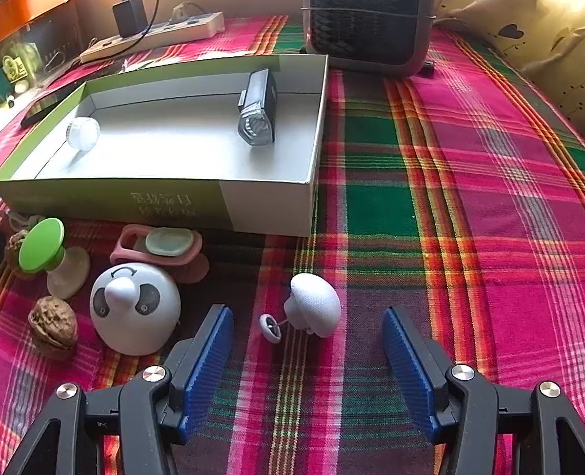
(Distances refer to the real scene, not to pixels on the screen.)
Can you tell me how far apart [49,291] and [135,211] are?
0.236ft

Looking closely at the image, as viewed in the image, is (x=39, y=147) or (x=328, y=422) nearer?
(x=328, y=422)

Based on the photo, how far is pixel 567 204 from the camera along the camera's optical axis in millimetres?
155

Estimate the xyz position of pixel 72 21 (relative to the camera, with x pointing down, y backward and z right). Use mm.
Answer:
(-462, -434, -485)

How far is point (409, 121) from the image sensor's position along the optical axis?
0.21 meters

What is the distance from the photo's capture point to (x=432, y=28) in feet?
1.30

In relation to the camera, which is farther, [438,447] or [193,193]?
[193,193]

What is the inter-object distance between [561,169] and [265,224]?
23.1 centimetres

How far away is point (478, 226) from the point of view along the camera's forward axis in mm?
150

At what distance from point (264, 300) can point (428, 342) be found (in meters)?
0.07

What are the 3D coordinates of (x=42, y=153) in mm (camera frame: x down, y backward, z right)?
(-71, -204, -219)

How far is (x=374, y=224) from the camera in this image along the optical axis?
0.15 m

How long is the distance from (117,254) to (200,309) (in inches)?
1.80

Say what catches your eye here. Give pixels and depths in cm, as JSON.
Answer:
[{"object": "grey heater", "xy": [369, 11], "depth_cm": 20.5}, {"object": "pink dish", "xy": [161, 247], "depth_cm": 12.6}, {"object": "panda dome", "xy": [136, 308], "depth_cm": 11.3}, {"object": "green box", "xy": [102, 198], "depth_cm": 14.7}, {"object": "green-capped mushroom", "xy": [43, 247], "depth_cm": 12.1}]

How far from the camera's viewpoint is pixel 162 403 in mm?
68

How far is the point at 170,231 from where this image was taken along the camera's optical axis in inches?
5.14

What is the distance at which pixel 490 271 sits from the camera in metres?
0.13

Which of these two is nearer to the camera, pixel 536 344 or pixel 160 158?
pixel 536 344
